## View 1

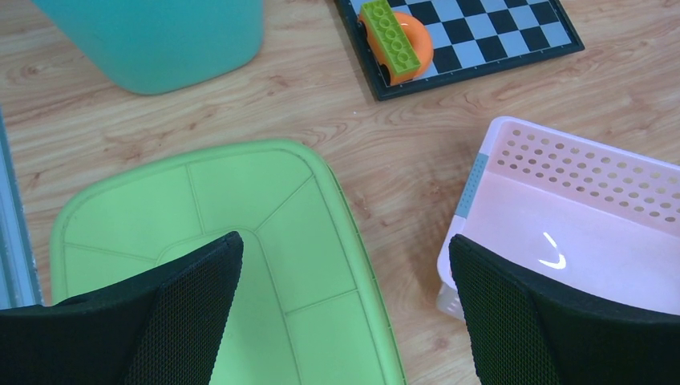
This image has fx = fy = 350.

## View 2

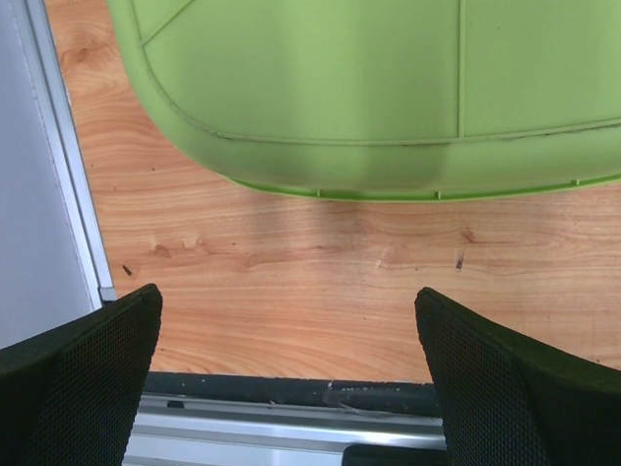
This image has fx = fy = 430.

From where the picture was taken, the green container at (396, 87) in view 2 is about 132 millimeters away.
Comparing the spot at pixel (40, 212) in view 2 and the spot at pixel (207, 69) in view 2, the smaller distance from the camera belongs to the spot at pixel (207, 69) in view 2.
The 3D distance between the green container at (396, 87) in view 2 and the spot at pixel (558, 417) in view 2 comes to 98 millimeters.
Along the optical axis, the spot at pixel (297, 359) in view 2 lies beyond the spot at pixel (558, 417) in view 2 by 189 millimeters.
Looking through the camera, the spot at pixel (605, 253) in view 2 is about 208 millimeters away.
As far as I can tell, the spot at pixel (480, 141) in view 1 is 437 millimeters from the camera.
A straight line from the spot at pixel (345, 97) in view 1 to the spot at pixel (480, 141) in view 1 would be 179 millimeters long.
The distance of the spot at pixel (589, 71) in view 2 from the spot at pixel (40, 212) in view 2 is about 327 millimeters.
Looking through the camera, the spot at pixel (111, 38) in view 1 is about 285 millimeters away.
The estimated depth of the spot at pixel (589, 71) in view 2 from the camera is 122 millimeters.
